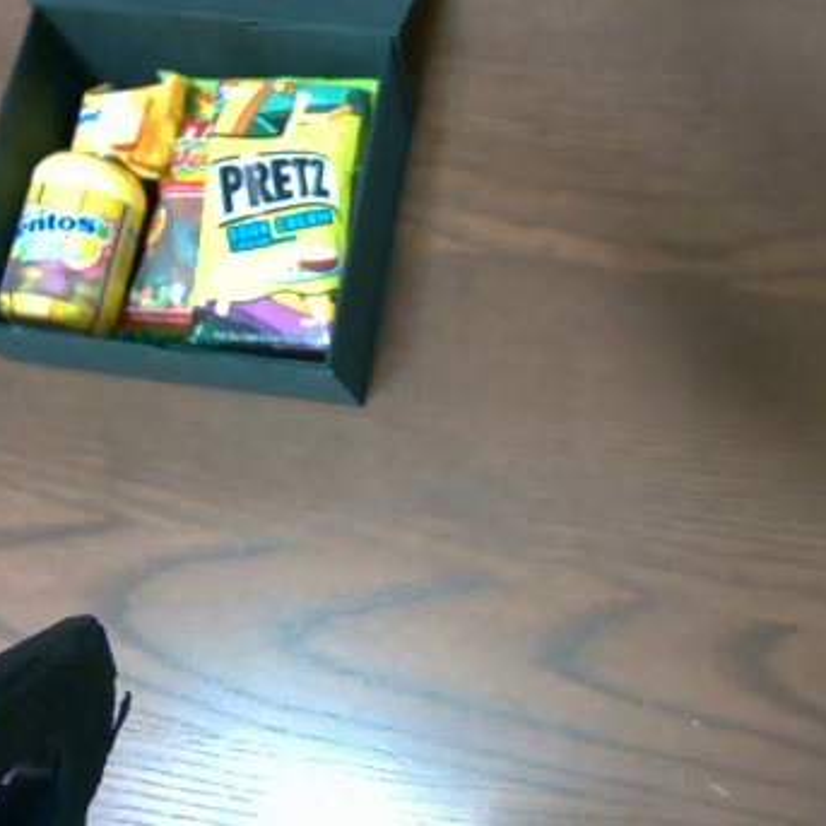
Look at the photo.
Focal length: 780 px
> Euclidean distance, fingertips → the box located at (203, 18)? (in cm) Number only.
40.7
